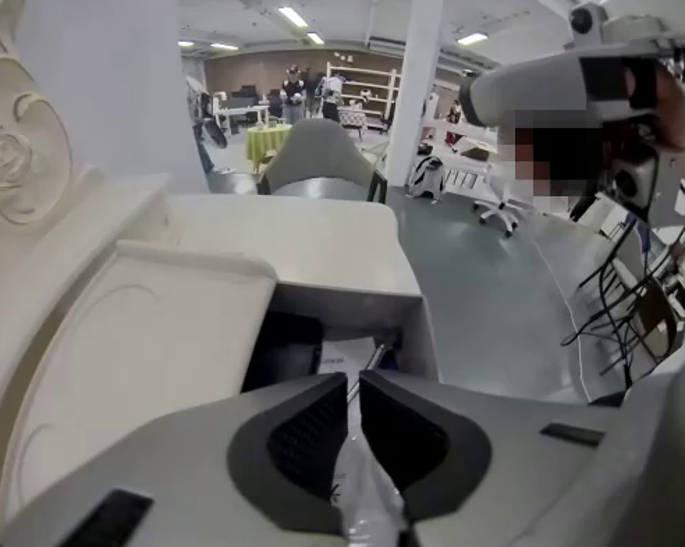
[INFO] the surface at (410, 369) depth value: 0.127 meters
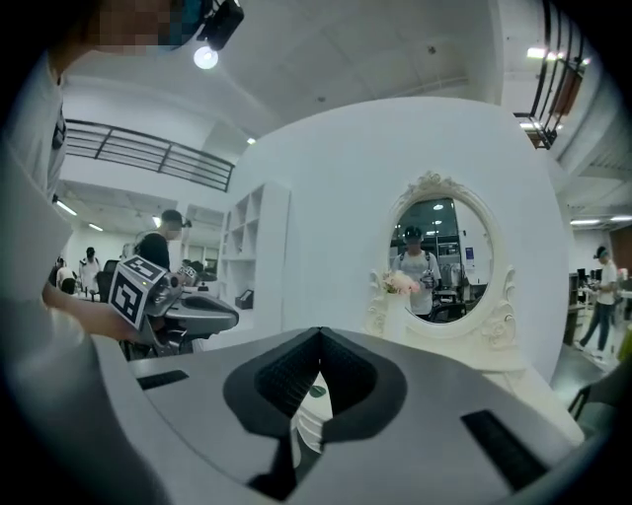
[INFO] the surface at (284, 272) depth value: 1.178 meters
